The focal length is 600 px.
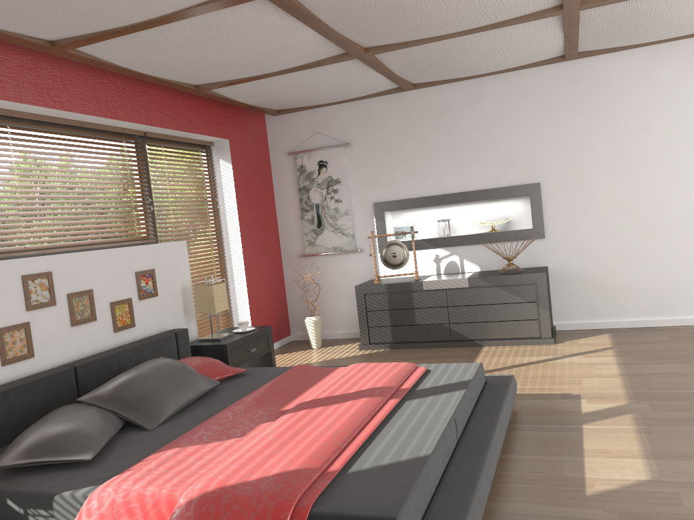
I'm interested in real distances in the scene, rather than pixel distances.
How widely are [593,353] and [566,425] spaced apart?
62.1 inches

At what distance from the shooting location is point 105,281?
3.89 metres

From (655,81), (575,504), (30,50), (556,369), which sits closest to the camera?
(575,504)

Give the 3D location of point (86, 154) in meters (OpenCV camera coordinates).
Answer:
(-1.86, -0.75, 4.28)

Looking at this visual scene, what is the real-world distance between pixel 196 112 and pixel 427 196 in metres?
2.28

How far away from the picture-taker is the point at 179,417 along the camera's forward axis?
3.05m

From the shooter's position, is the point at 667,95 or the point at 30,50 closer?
the point at 30,50

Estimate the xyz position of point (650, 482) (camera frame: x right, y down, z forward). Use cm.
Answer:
(124, 91, 246)

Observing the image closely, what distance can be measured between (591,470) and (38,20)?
3.34m

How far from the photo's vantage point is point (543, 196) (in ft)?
18.0

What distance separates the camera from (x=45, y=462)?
247cm

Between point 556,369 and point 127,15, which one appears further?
point 556,369

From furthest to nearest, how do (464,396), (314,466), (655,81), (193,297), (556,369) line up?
(655,81)
(193,297)
(556,369)
(464,396)
(314,466)

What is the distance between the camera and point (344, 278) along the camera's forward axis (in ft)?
20.5

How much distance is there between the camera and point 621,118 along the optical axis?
5.20 meters

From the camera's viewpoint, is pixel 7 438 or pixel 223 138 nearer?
pixel 7 438

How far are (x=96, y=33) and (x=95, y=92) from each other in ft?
2.92

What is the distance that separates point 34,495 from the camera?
2278 mm

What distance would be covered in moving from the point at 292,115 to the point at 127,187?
7.37 ft

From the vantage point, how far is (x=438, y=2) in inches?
127

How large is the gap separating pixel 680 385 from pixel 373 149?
3.48m

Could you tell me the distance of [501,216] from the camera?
587 cm

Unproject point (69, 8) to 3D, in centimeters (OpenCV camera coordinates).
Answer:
(-129, -117, 279)
